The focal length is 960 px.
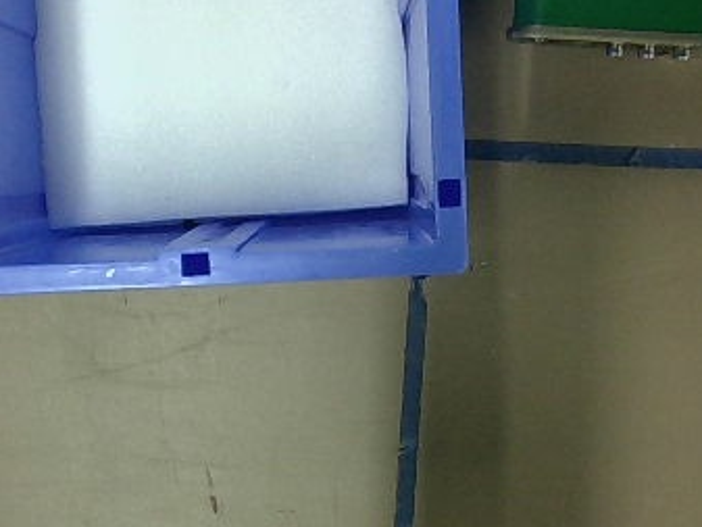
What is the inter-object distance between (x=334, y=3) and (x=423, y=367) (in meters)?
0.19

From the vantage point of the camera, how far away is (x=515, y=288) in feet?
1.63

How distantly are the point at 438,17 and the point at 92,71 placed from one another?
18.4cm

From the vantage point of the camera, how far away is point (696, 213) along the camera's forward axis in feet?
1.62

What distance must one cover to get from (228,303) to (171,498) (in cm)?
11.1

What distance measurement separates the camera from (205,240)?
1.308 feet

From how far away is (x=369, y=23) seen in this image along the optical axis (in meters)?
0.45

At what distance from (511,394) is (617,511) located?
86 millimetres

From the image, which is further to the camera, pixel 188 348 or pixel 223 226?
pixel 188 348

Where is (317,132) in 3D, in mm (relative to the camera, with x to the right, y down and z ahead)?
(-16, -61, 456)

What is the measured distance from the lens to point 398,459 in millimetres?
506

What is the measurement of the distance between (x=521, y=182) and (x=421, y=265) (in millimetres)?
156

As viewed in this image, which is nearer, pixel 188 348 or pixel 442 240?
pixel 442 240

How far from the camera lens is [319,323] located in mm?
499

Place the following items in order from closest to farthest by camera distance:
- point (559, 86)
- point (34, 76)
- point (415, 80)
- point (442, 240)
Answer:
point (442, 240) < point (415, 80) < point (34, 76) < point (559, 86)

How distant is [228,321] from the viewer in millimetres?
499

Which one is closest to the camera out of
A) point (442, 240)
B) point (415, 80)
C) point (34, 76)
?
point (442, 240)

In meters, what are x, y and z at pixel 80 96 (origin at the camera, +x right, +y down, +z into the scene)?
(-0.127, -0.078, 0.454)

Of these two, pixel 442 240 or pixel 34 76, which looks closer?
pixel 442 240

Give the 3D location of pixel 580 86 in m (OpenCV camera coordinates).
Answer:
(0.114, -0.088, 0.486)

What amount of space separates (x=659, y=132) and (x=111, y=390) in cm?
31.0

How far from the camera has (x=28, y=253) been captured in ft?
1.30

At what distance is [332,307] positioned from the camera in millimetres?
498
